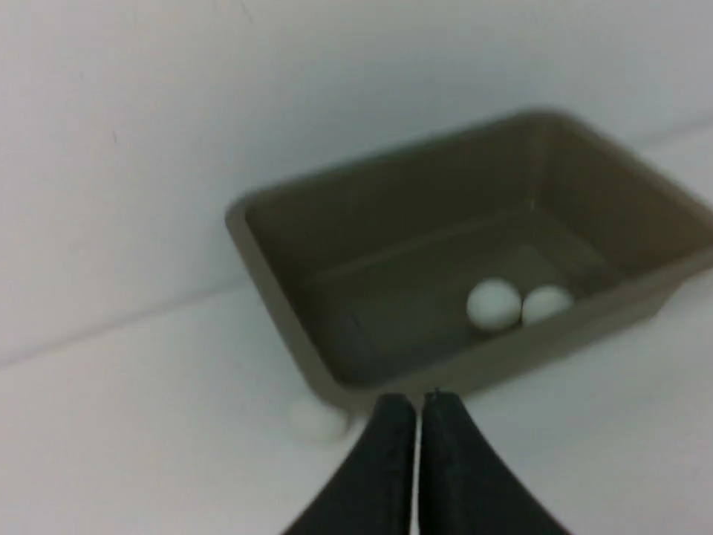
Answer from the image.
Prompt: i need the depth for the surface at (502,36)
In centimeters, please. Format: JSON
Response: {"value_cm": 49.0}

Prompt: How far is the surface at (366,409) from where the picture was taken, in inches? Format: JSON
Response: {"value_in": 13.9}

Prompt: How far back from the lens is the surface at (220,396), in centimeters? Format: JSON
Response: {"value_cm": 47.8}

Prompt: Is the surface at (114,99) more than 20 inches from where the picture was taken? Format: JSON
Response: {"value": false}

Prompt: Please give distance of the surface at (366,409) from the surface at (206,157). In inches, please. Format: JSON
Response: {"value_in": 8.1}

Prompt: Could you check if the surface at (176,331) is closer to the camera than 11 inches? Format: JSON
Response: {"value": false}

